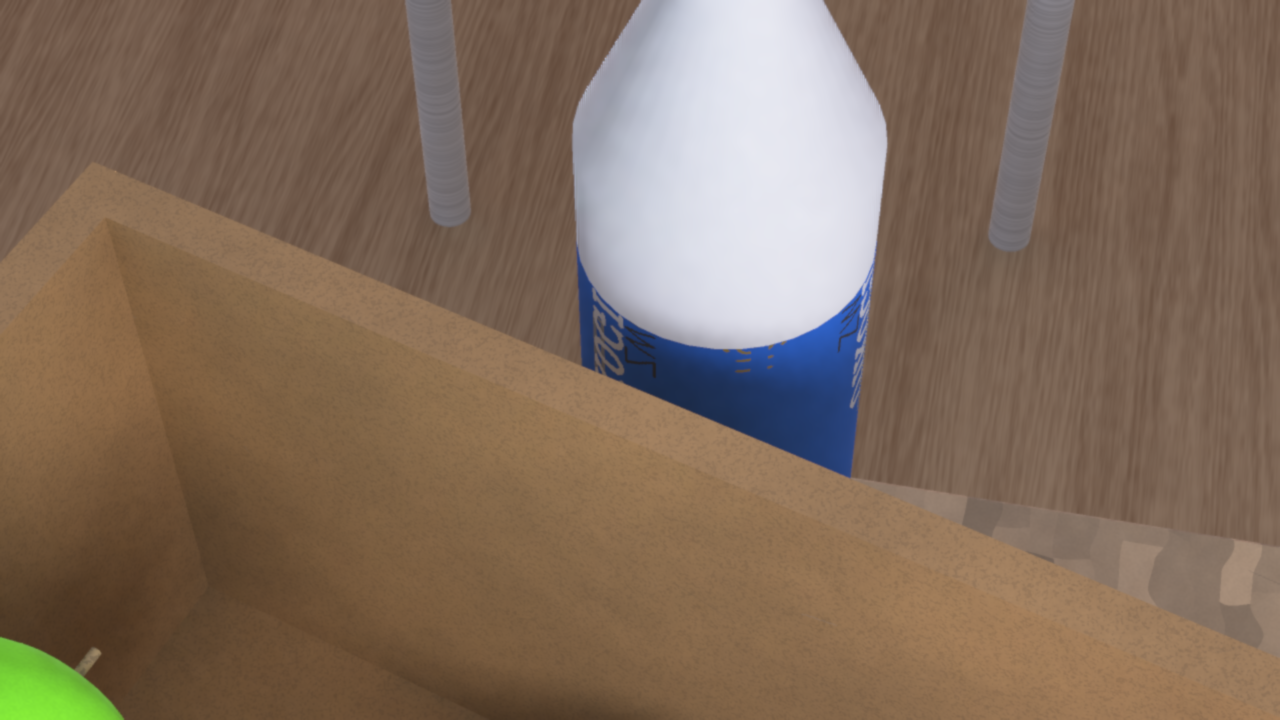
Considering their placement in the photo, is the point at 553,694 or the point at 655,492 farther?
the point at 553,694

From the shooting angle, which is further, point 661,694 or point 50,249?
point 661,694

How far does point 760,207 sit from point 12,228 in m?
1.154

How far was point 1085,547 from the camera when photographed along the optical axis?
714mm

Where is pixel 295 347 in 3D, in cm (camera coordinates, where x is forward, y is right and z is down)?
(57.4, -8.4, -0.3)

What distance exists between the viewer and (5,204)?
5.287 feet

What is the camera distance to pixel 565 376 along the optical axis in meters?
0.542

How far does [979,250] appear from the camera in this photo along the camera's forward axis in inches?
62.20

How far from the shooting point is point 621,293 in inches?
22.50

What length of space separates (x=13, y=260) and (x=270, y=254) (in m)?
0.062

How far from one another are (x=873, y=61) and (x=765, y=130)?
3.875 feet

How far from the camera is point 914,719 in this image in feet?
1.832

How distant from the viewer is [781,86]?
52.6 centimetres

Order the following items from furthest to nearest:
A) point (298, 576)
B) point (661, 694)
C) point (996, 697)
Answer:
point (298, 576) → point (661, 694) → point (996, 697)

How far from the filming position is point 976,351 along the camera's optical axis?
1527mm

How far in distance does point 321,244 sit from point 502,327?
0.145m

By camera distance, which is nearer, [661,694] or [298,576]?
[661,694]

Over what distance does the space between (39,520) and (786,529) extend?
0.200 meters

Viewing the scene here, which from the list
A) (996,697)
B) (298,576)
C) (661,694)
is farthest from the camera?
(298,576)

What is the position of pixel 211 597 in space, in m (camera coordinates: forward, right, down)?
(0.702, -0.128, 0.071)

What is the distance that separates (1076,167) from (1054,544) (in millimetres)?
947

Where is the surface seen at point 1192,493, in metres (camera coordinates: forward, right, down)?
(1.457, 0.343, 0.083)

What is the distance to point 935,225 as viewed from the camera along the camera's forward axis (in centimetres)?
159.4
